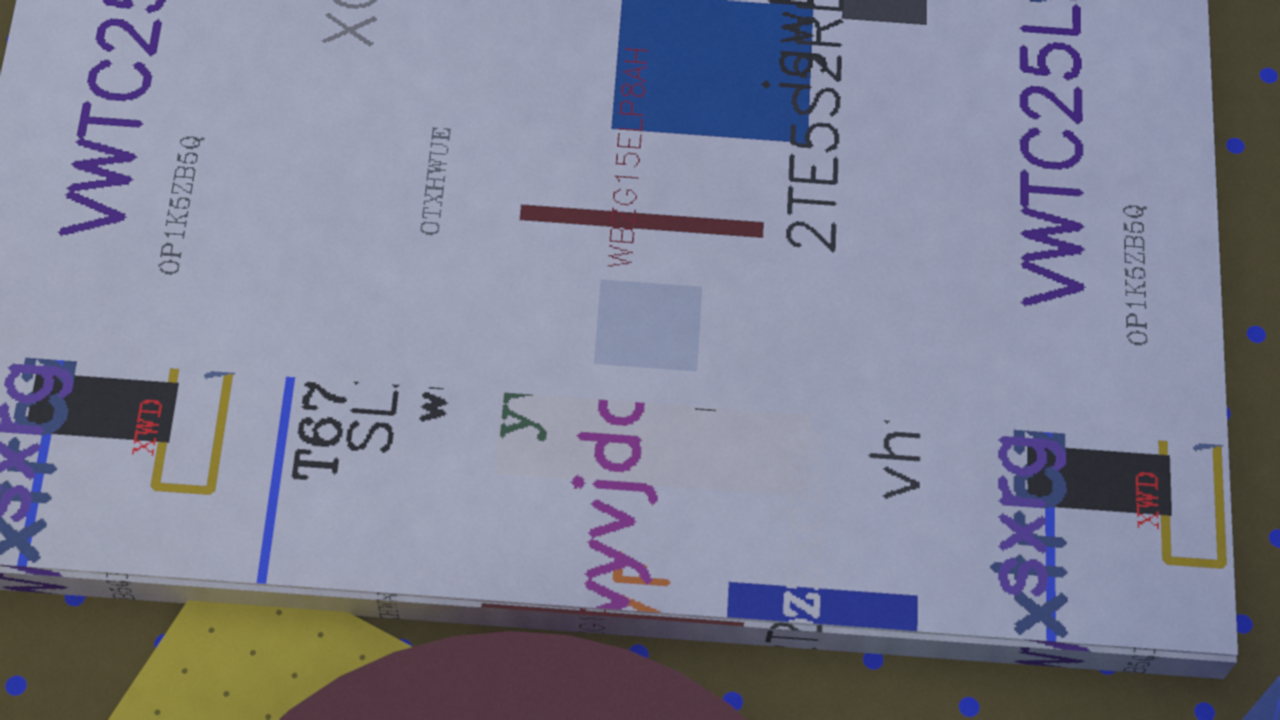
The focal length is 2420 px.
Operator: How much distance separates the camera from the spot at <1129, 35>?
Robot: 45.5 centimetres
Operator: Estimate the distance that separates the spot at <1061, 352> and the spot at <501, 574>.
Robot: 10.6 centimetres
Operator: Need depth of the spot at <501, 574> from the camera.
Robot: 40.3 centimetres
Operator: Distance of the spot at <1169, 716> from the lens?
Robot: 40.7 centimetres
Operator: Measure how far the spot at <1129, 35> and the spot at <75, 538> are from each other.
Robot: 21.4 centimetres
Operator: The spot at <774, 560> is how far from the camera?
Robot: 40.6 centimetres
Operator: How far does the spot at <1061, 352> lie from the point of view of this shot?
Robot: 42.5 centimetres
